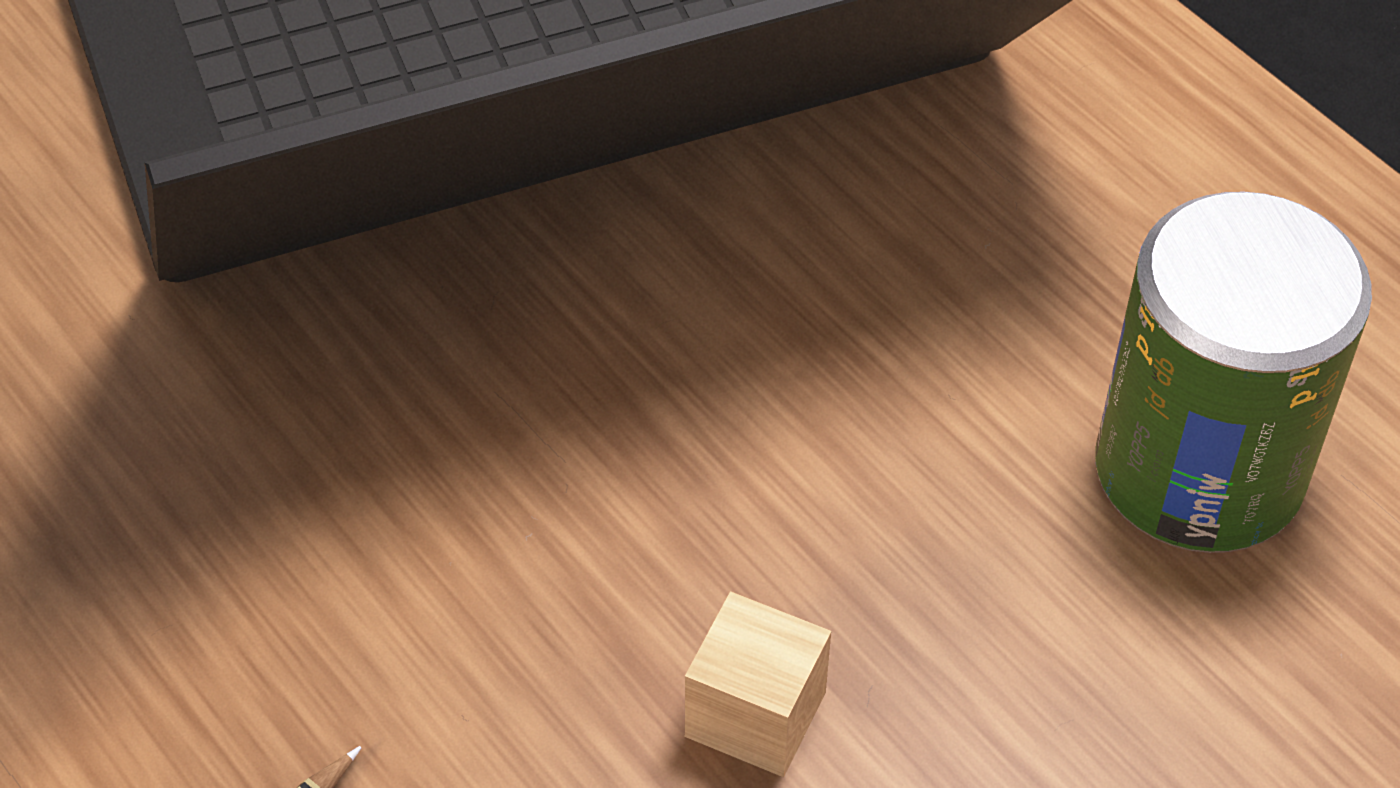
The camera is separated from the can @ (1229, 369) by 77.1 centimeters.
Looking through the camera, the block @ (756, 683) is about 77.8 centimeters away.
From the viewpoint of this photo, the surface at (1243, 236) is 79.6 centimeters away.
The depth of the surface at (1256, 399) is 78.0 centimeters.
